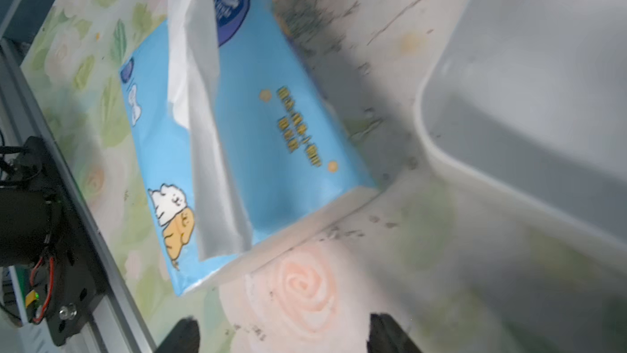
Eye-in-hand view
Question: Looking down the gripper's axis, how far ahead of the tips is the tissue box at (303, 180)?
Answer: ~46 mm.

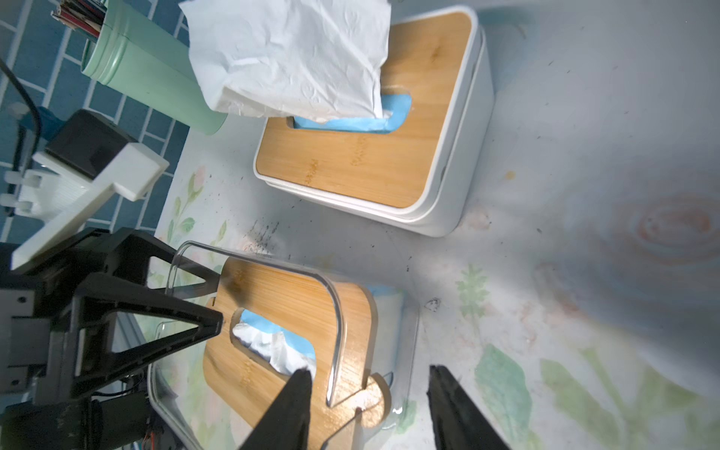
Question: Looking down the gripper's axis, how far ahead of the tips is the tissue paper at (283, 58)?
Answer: ~108 mm.

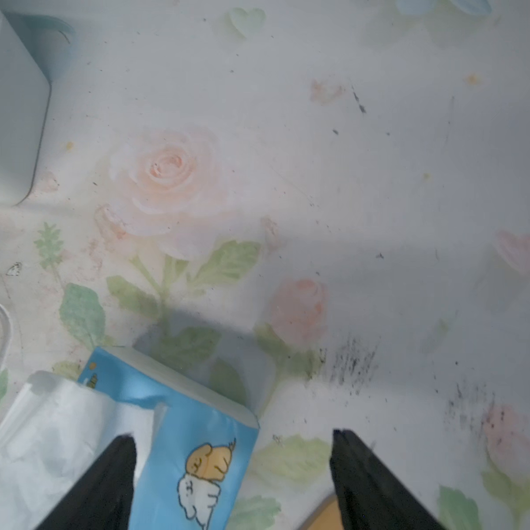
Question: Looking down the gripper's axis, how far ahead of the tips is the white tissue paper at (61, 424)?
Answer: ~27 mm.

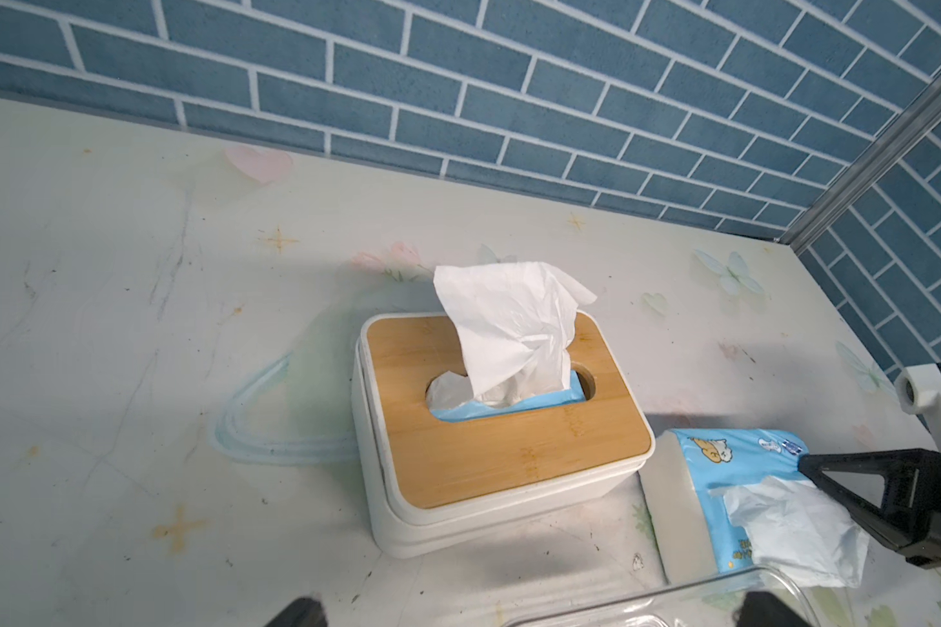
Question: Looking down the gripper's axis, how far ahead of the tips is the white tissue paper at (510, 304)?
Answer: ~142 mm.

